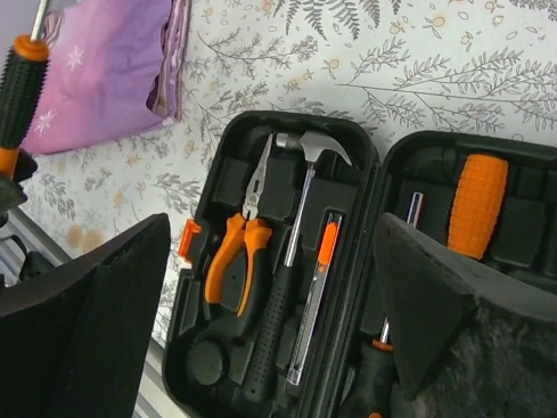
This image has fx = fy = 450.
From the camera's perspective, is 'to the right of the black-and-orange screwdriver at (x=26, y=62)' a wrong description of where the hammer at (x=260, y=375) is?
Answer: no
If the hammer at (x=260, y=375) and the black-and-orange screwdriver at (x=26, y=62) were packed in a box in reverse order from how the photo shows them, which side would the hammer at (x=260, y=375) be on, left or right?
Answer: left
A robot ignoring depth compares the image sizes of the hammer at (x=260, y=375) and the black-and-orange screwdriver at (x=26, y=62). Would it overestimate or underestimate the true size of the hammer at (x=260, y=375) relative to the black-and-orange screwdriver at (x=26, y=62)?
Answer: underestimate
